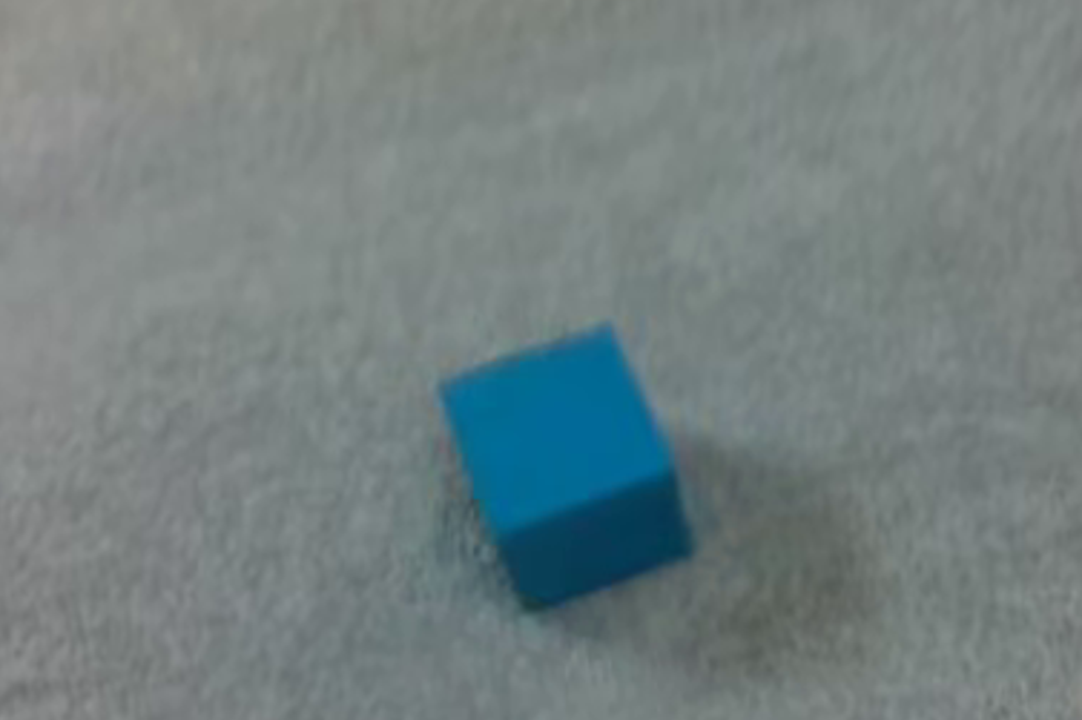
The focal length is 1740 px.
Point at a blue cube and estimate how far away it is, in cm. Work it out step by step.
Location: (566, 466)
Opposite edges: (528, 351), (612, 583)
Size in pixels = √((612 − 528)² + (583 − 351)²) = 247 px
Real size ≈ 5.0 cm
Depth = focal length × real size ÷ size in pixels = 1740 × 5.0 ÷ 247 = 35.2 cm
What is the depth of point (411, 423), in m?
0.385
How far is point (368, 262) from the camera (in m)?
0.405
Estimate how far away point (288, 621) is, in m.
0.364
